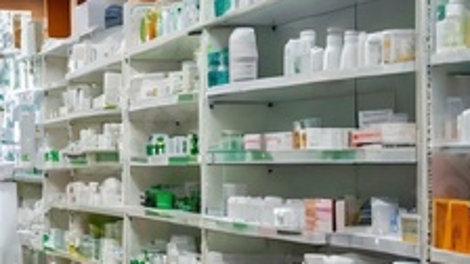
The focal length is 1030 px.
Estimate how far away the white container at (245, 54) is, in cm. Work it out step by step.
Edge pixels: (243, 27), (243, 81)
Actual span ≈ 27.2 cm
Span in the image = 81 - 27 = 54 px
Depth = focal length * actual span / span in the image = 1030 * 27.2 / 54 = 518.8 cm
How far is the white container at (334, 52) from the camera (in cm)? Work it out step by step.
Edge pixels: (335, 27), (331, 70)
Actual span ≈ 17.9 cm
Span in the image = sqrt((335 - 331)^2 + (70 - 27)^2) = 43 px
Depth = focal length * actual span / span in the image = 1030 * 17.9 / 43 = 428.8 cm
